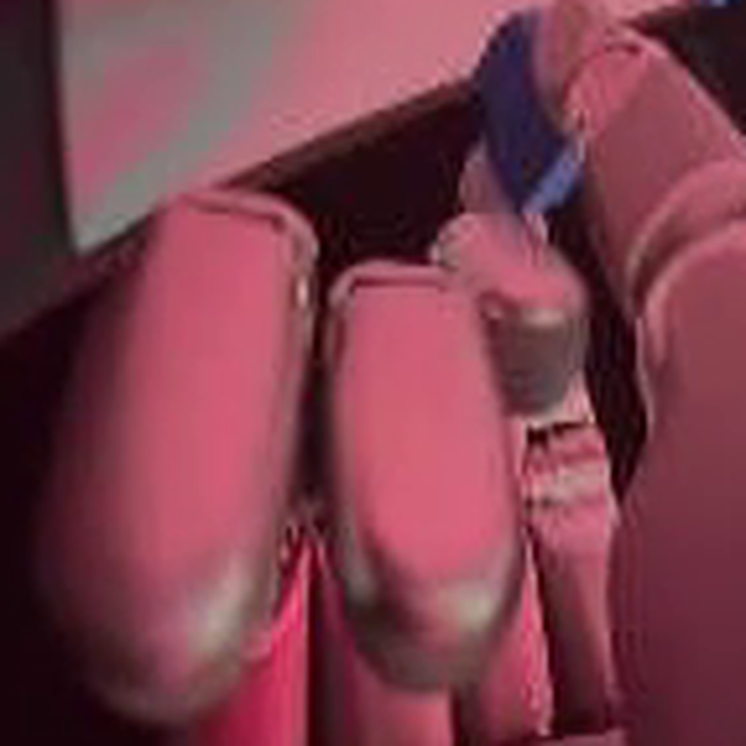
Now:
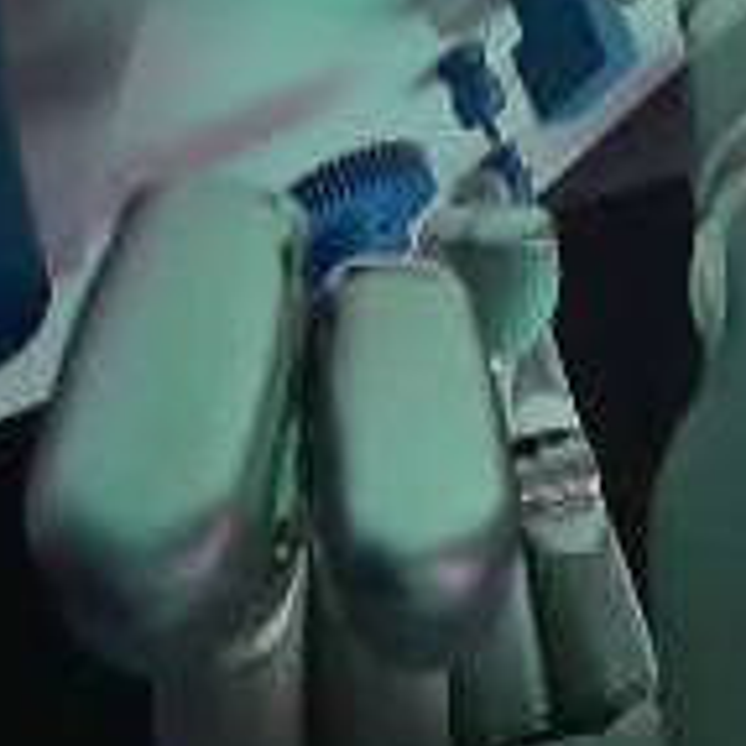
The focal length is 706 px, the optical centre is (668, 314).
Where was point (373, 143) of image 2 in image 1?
out of view
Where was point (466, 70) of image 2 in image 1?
out of view
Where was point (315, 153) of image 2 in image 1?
out of view
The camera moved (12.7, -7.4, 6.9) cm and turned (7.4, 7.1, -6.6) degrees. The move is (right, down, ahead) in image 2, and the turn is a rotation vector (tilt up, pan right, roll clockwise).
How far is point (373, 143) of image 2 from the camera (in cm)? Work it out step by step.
In image 1: out of view, so can't triangulate
Depth ≈ 19.0 cm
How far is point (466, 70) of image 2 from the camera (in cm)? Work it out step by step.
In image 1: out of view, so can't triangulate
Depth ≈ 17.0 cm
